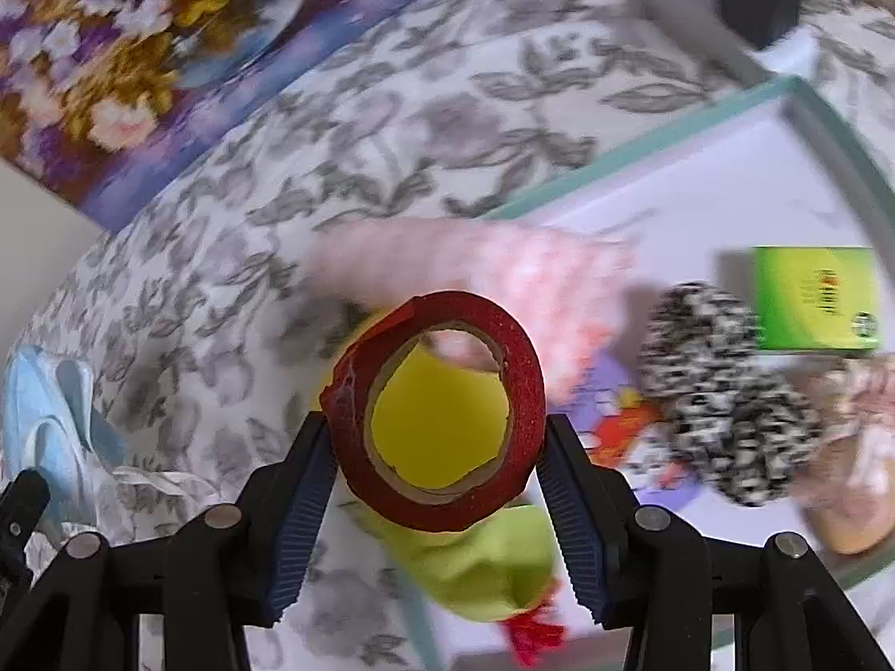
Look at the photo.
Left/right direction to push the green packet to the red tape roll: left.
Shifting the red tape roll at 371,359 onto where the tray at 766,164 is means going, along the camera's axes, 0.196 m to the right, 0.086 m up and 0.099 m forward.
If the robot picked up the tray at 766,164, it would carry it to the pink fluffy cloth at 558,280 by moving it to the left in the frame.
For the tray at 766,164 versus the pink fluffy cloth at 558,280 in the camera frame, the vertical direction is up.
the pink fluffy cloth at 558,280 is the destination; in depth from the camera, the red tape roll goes farther
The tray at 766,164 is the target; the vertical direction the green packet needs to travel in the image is up.
